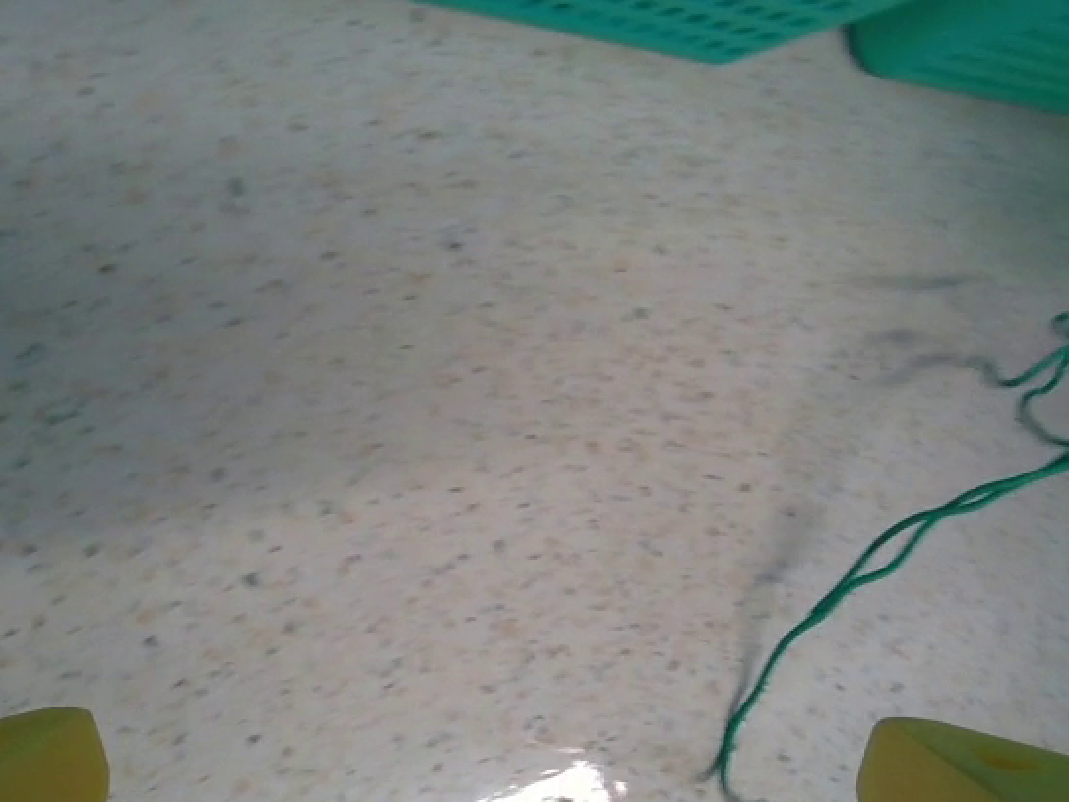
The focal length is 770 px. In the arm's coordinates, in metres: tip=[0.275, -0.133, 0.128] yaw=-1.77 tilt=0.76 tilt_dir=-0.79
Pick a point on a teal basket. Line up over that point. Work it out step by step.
Teal basket: pixel (1010, 50)
Spot straight below the gripper: (267, 660)
Error right in the image ≈ 0.267 m
Error up in the image ≈ 0.227 m
Image right, in the arm's axes = (cos(yaw), sin(yaw)) = (cos(-1.77), sin(-1.77)) = (-0.198, -0.980)
Image up, in the arm's axes = (-sin(yaw), cos(yaw)) = (0.980, -0.198)
Move = error right * image right + error up * image up = 0.267 * (-0.198, -0.980) + 0.227 * (0.980, -0.198) = (0.170, -0.307) m
Goal = tip + move = (0.275, -0.133) + (0.170, -0.307) = (0.445, -0.440) m
Length of the move = sqrt(0.170^2 + (-0.307)^2) = 0.351 m
Already lined up (within 0.02 m)? 0.351 >= 0.02, so no
